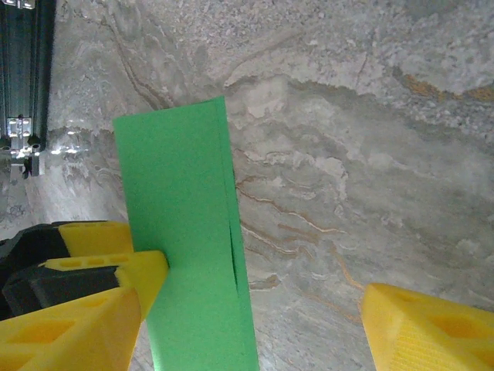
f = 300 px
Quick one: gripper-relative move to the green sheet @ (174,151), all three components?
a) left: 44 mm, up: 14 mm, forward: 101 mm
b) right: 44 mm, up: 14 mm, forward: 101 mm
a

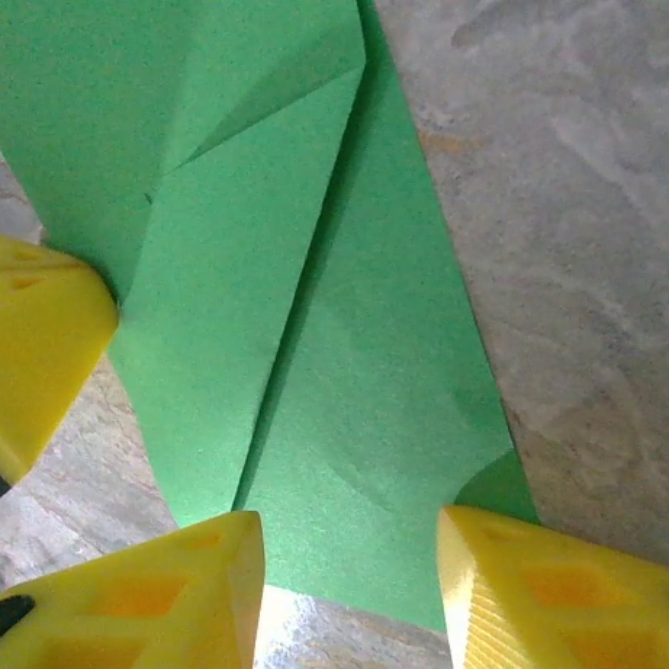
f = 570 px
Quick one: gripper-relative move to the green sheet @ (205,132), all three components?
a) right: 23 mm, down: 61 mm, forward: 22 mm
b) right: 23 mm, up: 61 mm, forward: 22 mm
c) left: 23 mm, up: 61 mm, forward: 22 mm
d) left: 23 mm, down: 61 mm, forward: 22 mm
c

